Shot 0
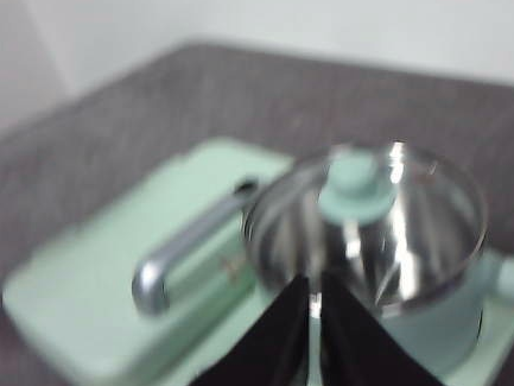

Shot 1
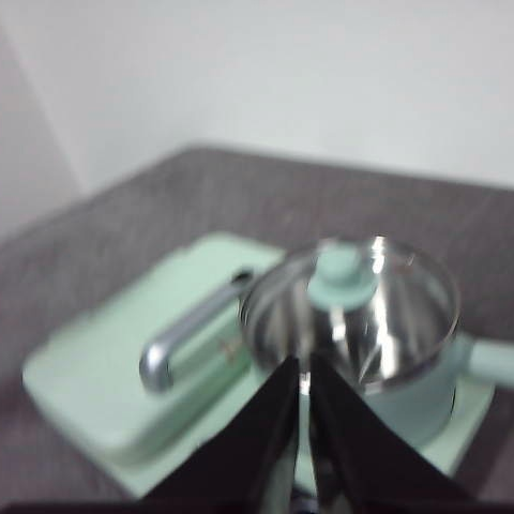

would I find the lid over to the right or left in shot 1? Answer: Right.
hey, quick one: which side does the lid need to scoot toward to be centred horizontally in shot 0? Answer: Left.
